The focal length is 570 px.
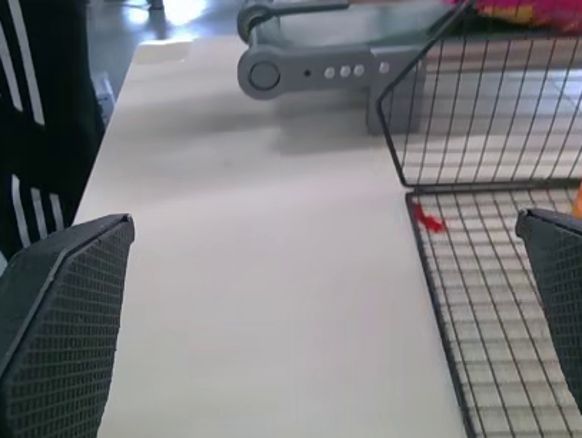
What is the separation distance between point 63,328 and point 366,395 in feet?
0.719

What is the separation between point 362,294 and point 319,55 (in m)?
0.190

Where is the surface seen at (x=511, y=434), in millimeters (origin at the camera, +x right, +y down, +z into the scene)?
(96, 94, 250)

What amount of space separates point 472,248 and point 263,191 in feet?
0.475

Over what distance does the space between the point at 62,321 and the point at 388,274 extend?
0.892 ft

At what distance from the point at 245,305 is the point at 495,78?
0.997ft

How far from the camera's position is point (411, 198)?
0.377 m

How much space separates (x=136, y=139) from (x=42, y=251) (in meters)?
0.407

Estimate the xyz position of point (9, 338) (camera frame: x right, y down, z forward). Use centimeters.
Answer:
(-3.1, 1.3, 6.1)

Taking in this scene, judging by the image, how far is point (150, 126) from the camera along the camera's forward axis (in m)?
0.479

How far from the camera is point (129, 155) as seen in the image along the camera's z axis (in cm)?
44.5

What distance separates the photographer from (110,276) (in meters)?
0.087

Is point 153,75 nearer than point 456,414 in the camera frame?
No

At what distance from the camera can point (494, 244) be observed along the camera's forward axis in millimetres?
342

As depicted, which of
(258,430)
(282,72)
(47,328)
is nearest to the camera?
(47,328)

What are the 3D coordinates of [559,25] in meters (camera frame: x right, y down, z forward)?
(0.210, -0.152, 0.436)

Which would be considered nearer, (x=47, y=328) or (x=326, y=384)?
(x=47, y=328)

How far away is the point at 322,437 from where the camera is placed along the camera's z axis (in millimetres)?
253

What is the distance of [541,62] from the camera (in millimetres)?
447

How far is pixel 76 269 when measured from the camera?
0.074 m

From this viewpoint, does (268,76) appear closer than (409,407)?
No

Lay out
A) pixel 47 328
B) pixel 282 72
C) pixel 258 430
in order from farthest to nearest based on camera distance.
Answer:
pixel 282 72 → pixel 258 430 → pixel 47 328

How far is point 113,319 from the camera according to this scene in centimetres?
8.8
